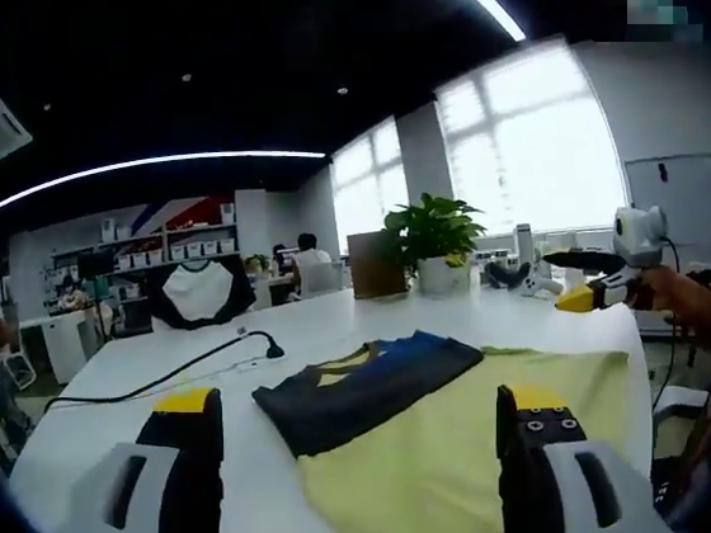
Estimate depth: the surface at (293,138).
about 3.63 m
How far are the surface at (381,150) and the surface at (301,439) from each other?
about 3.71 m
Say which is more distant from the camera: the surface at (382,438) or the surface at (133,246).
the surface at (133,246)
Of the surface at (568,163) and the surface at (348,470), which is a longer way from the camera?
the surface at (568,163)
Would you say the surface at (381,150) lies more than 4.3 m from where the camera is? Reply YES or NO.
NO
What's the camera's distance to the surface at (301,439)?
about 0.22 m
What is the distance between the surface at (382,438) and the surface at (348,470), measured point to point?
about 0.05 m
